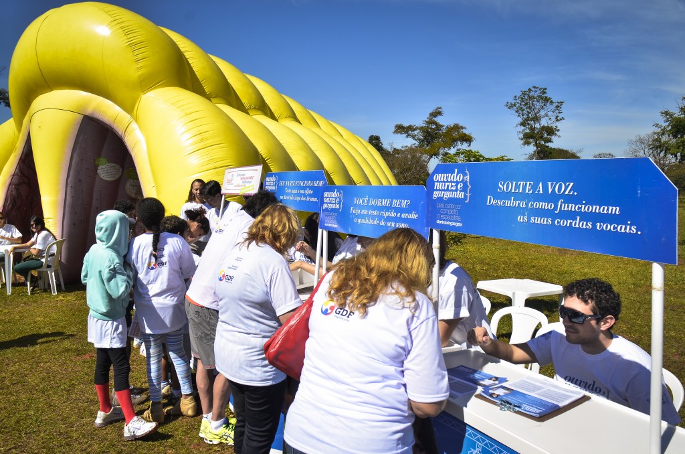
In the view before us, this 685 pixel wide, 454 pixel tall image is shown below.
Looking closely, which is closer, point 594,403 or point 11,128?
point 594,403

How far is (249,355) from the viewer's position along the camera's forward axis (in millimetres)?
2344

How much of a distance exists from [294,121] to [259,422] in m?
11.2

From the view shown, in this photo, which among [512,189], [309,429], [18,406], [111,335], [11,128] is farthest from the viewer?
[11,128]

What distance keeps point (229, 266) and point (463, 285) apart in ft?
4.09

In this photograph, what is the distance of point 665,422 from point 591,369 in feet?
1.67

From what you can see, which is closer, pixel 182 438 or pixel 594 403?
pixel 594 403

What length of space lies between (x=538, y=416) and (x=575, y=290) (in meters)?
0.73

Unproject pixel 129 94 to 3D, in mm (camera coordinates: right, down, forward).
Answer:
(-3060, -1897, 6566)

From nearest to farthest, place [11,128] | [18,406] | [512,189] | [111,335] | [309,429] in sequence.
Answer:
1. [309,429]
2. [512,189]
3. [111,335]
4. [18,406]
5. [11,128]

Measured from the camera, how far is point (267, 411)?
7.87 feet

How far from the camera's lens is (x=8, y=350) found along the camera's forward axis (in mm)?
5094

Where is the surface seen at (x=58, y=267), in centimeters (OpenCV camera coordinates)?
(-483, 69, 778)

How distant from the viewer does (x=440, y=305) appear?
247 centimetres

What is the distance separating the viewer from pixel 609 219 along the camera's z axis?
166 centimetres

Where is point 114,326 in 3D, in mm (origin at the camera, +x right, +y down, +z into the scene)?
(-1579, 687, 3160)

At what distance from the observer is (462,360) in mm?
2359

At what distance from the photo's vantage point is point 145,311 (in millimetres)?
3283

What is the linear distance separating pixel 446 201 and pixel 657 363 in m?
1.22

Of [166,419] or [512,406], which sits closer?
[512,406]

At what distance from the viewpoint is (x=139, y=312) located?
10.8 feet

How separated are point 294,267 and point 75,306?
454 centimetres

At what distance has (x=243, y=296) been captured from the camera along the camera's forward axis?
2.30 meters
